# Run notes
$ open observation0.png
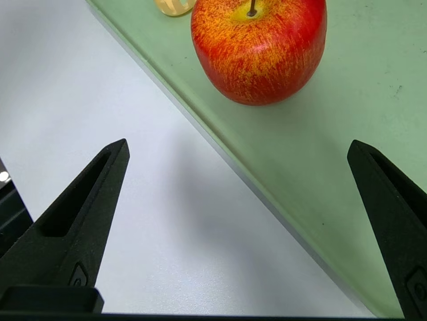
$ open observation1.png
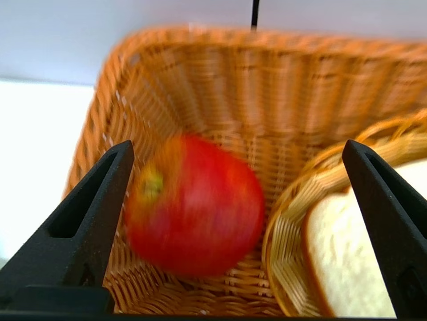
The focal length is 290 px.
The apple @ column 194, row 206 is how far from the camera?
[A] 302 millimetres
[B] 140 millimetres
B
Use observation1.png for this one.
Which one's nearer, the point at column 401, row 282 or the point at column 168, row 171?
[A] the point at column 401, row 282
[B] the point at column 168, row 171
A
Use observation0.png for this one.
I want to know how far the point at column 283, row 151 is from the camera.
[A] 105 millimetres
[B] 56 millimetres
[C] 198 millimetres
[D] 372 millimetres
C
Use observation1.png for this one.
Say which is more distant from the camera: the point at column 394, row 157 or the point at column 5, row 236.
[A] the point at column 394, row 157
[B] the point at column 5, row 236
B
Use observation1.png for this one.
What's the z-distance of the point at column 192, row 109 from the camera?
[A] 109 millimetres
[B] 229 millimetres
B
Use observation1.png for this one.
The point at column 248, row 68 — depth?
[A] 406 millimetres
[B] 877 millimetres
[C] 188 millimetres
C
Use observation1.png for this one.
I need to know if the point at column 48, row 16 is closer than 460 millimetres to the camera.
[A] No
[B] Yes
B
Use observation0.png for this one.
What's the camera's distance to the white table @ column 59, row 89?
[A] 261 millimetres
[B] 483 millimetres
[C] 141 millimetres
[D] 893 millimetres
A
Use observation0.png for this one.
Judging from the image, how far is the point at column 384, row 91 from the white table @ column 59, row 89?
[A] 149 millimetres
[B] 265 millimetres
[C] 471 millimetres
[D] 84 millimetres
B
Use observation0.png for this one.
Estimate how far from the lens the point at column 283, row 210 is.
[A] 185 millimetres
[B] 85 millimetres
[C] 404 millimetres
A
